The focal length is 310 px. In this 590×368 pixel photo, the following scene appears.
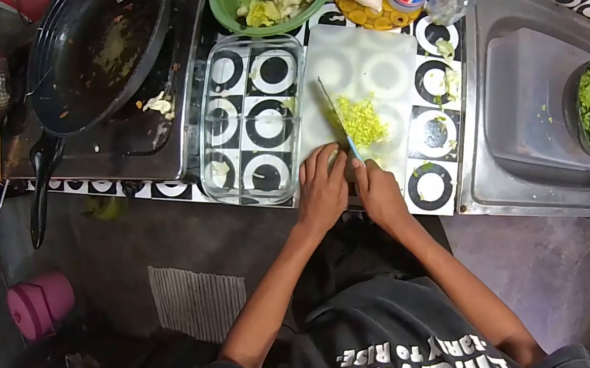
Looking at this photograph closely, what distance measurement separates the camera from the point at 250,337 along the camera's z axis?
38.5cm

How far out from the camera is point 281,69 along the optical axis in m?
0.548

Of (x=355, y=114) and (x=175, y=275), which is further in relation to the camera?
(x=175, y=275)

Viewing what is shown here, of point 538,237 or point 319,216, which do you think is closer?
point 319,216

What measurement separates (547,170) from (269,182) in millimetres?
641

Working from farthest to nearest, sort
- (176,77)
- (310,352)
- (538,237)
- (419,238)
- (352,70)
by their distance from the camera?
(538,237) → (352,70) → (176,77) → (419,238) → (310,352)

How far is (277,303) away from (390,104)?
1.259 ft

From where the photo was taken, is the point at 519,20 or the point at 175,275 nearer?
the point at 519,20

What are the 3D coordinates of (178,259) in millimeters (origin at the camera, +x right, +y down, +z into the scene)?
(-595, 363, 1453)

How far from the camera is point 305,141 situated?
1.838ft

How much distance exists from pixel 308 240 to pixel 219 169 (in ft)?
0.688

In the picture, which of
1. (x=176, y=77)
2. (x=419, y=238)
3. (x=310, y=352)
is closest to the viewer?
(x=310, y=352)

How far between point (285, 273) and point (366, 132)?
273 millimetres

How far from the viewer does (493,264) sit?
4.290ft

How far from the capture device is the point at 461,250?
1305 mm

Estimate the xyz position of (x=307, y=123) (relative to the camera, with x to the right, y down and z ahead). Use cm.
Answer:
(2.0, -10.8, 55.5)

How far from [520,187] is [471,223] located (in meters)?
0.890

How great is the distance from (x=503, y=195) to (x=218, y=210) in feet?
3.890

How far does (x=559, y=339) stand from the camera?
1.265 meters

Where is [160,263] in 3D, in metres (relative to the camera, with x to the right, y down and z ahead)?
(-0.712, 0.392, 1.472)

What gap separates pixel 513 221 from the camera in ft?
4.145

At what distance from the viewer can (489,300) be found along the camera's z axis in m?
0.327

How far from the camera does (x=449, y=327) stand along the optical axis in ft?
0.869
